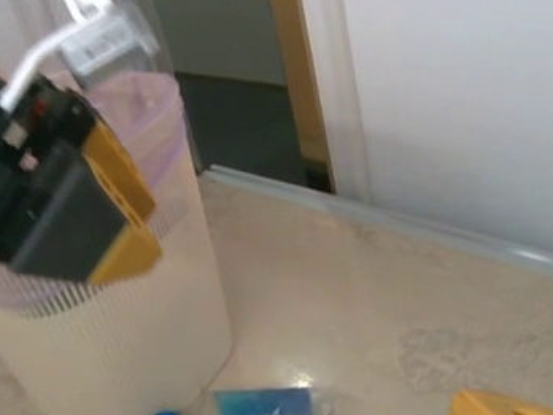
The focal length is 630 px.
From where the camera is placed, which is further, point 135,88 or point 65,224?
point 135,88

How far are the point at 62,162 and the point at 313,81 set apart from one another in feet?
2.170

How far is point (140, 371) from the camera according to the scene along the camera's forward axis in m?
0.553

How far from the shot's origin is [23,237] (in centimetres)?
26.9

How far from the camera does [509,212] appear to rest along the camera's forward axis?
807 mm

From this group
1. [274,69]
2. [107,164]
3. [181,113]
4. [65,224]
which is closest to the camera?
[65,224]

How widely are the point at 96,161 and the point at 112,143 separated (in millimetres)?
14

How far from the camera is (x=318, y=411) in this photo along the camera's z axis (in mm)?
587

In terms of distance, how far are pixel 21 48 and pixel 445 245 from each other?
0.596 metres

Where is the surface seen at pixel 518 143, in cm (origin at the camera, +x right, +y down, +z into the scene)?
(27.2, -7.3, 74.8)

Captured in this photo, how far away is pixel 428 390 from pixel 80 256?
1.394ft

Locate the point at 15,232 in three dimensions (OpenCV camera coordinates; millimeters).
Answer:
(-118, 12, 270)

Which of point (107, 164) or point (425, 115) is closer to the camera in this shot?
point (107, 164)

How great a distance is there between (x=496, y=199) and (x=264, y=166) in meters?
1.745

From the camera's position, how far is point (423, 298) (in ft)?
2.305

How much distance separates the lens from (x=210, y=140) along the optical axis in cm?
280.1

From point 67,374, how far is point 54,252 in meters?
0.296

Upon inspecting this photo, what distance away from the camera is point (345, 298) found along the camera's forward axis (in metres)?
0.724

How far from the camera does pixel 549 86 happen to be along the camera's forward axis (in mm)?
686

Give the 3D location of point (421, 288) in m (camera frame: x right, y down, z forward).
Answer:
(0.157, 0.089, 0.715)

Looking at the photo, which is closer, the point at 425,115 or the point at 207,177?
the point at 425,115

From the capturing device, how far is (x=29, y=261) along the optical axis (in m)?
0.268

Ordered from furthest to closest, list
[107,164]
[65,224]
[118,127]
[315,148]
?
[315,148] > [118,127] > [107,164] > [65,224]
